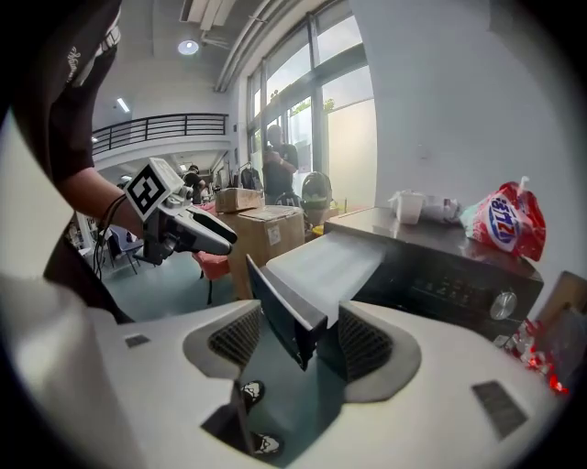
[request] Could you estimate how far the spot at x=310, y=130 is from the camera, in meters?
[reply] 1.761 meters
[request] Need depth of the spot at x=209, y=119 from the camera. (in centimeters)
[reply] 305.5 centimeters
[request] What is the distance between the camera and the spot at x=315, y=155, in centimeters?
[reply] 176.7 centimeters
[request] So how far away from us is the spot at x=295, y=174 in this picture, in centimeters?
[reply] 220.7 centimeters
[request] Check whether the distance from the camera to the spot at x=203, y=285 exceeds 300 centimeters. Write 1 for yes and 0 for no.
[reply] 0
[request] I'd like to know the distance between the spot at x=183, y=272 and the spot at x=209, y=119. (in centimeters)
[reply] 446.9 centimeters
